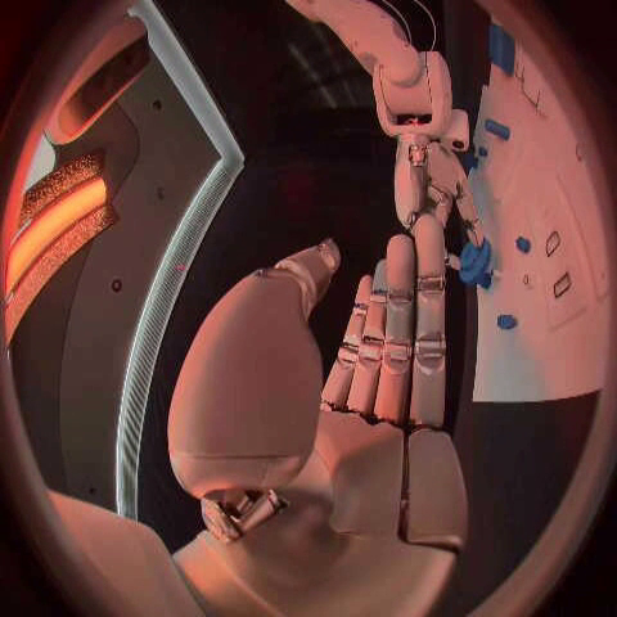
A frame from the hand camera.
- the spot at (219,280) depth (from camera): 41.3 in
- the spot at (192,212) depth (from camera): 50.0 in
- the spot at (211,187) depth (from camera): 55.1 in
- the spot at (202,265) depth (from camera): 46.8 in
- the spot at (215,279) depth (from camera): 42.1 in
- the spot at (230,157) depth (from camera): 59.7 in
